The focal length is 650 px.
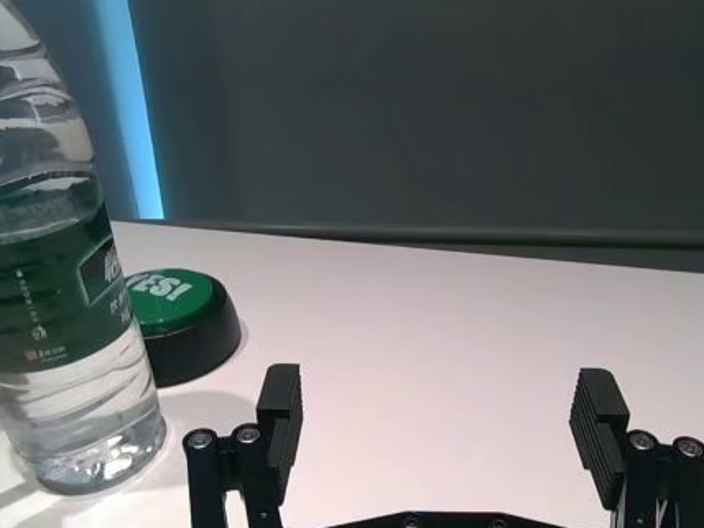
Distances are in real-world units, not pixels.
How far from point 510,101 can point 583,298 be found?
0.507 m

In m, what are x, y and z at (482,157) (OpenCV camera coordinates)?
(0.183, -0.148, 0.905)

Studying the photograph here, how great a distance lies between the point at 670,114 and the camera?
2.660 ft

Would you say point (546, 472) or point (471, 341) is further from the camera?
point (471, 341)

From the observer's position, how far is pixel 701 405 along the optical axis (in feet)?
1.046

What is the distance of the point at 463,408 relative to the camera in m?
0.326

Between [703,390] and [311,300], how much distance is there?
0.241m

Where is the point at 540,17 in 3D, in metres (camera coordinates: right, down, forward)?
(0.235, -0.307, 0.811)

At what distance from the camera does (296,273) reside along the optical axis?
0.468 meters

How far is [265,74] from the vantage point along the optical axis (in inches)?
37.07

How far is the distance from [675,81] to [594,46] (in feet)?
0.358

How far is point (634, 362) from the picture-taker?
354 millimetres

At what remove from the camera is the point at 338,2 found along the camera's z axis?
0.869 m

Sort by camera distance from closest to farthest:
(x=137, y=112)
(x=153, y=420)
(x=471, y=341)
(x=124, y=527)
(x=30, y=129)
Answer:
1. (x=30, y=129)
2. (x=124, y=527)
3. (x=153, y=420)
4. (x=471, y=341)
5. (x=137, y=112)

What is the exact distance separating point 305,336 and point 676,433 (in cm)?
21.2

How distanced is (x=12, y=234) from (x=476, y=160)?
74.8 cm

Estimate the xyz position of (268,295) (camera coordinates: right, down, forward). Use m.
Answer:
(-0.055, 0.022, 0.442)

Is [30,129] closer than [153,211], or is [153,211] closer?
[30,129]

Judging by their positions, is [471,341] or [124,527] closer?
[124,527]

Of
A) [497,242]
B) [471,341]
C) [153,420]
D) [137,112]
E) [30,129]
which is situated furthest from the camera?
[137,112]

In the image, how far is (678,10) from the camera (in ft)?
2.498

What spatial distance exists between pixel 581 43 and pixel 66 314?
74.1 centimetres

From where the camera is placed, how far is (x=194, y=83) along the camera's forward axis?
97.5cm
